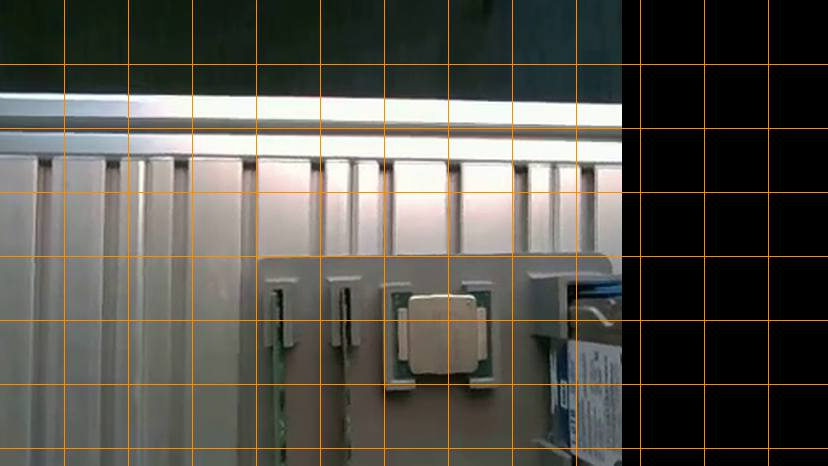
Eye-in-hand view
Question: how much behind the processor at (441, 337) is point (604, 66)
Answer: roughly 92.9cm

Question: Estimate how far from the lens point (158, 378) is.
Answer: roughly 36.3cm

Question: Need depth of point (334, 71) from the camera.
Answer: roughly 126.9cm

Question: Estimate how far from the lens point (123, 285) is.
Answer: roughly 37.0cm

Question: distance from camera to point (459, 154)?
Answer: roughly 37.7cm

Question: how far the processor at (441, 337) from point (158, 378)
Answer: roughly 16.2cm

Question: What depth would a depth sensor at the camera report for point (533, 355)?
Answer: roughly 35.5cm

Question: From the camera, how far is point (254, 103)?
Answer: roughly 38.1cm

